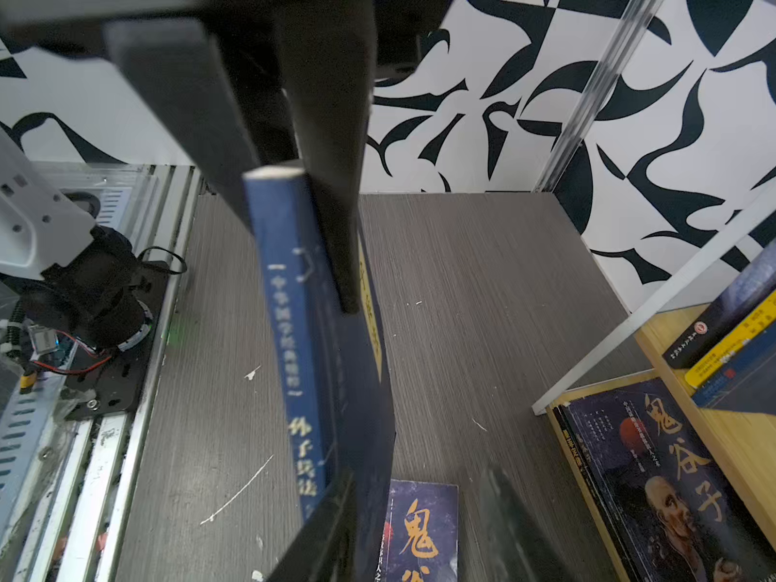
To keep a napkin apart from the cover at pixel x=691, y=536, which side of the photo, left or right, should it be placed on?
left
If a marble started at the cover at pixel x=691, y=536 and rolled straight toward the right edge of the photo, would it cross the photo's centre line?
no
